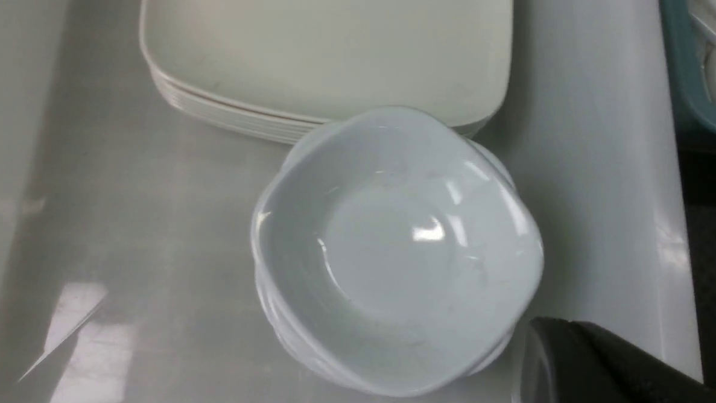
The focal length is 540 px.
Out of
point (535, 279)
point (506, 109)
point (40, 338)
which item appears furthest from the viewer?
point (506, 109)

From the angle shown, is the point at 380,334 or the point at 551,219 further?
the point at 551,219

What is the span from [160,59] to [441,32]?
0.18 metres

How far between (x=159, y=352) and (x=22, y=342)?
0.08 metres

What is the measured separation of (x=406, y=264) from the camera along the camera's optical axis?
282mm

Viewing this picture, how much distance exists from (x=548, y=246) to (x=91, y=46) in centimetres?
35.6

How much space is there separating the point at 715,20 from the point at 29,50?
1.635 feet

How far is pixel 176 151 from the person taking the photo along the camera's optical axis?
39.3 centimetres

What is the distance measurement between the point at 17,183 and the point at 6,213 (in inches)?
0.88

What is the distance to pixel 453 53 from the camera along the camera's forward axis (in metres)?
0.37

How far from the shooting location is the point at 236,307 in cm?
36.4

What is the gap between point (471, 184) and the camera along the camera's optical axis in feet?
0.91

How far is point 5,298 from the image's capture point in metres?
0.35

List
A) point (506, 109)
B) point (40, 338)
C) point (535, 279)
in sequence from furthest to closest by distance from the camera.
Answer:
point (506, 109) → point (40, 338) → point (535, 279)

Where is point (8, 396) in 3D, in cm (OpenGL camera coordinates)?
(-21.4, -12.0, -33.3)

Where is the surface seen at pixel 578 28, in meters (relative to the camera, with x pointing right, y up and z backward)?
(0.136, 0.107, -0.341)

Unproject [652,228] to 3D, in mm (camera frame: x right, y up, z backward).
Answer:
(139, -13, -258)

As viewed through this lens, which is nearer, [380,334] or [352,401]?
[380,334]

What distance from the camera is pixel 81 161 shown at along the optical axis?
0.38 m

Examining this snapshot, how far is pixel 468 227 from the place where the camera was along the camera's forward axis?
0.28 m

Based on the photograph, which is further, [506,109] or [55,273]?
[506,109]

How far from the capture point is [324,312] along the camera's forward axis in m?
0.26

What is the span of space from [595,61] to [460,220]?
0.421ft
